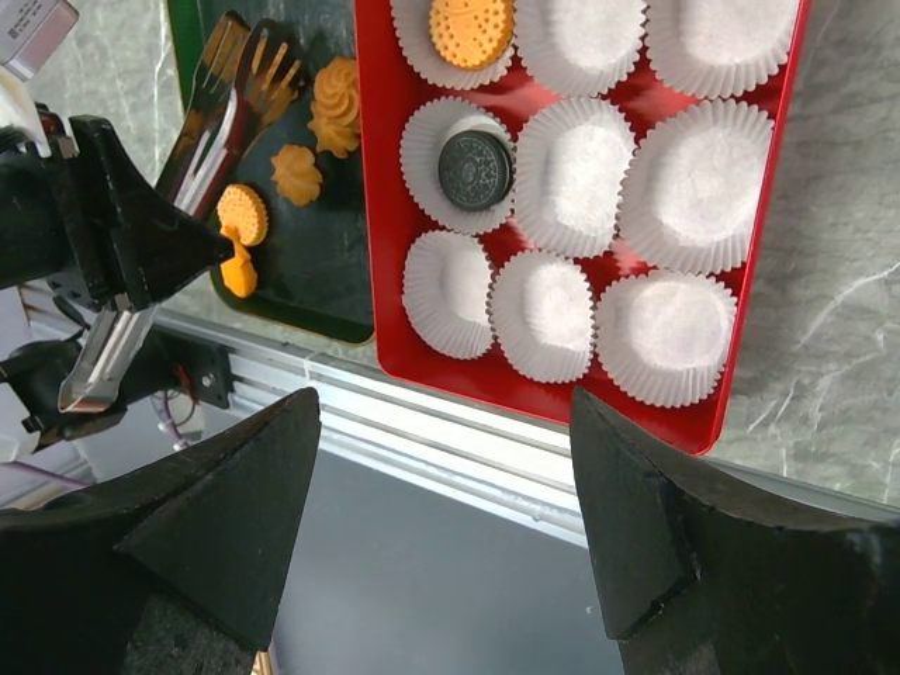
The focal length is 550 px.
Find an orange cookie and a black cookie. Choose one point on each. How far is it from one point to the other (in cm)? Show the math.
Orange cookie: pixel (470, 28), depth ≈ 29.5 cm
Black cookie: pixel (474, 169), depth ≈ 31.9 cm
Gap in the image plane ≈ 6.9 cm
Depth gap = 31.9 - 29.5 = 2.4 cm
Total distance = sqrt(gap in the image plane^2 + depth gap^2) = sqrt(6.9^2 + 2.4^2) = 7.3 cm
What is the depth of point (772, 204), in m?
0.267
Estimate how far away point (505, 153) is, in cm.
30.6
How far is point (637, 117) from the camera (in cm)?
27.4
